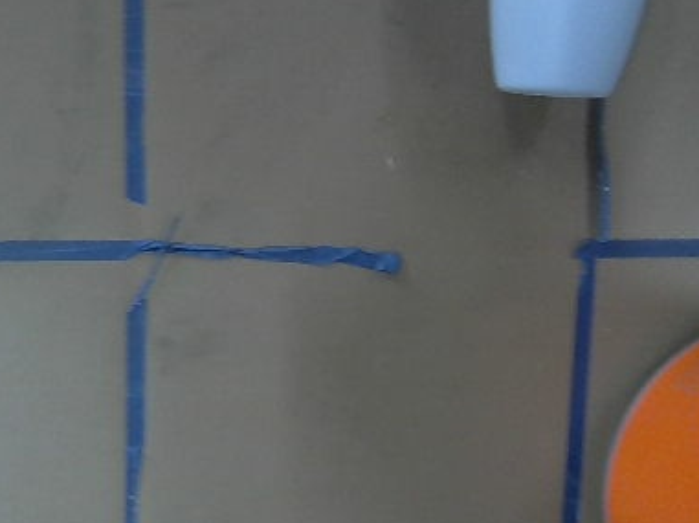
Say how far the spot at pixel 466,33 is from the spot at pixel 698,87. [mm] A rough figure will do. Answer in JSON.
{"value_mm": 129}

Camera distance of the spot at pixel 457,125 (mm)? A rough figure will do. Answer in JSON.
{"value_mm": 445}

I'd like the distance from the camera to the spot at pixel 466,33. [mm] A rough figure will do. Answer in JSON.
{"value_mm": 441}

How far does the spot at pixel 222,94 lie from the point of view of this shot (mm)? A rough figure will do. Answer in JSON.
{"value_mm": 421}

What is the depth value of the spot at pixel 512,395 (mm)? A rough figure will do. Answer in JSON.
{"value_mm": 468}

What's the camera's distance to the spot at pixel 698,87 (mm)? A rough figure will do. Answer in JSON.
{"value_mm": 466}

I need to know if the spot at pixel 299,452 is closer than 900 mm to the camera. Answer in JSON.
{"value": true}

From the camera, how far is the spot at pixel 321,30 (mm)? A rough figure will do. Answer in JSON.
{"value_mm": 427}

